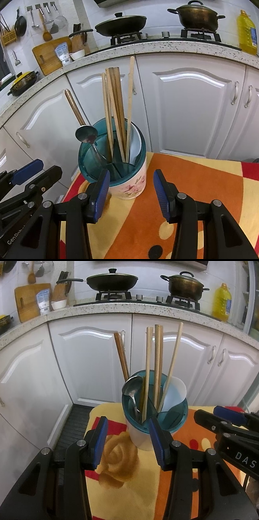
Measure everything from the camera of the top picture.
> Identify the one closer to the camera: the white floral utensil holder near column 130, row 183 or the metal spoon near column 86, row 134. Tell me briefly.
The closer one is the white floral utensil holder.
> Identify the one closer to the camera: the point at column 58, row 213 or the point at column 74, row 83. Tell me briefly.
The closer one is the point at column 58, row 213.
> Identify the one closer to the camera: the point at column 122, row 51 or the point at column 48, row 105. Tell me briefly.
The closer one is the point at column 122, row 51.
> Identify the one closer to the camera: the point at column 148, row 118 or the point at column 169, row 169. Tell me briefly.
The closer one is the point at column 169, row 169.
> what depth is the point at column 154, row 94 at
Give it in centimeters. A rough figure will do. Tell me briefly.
It's roughly 53cm from the lens.
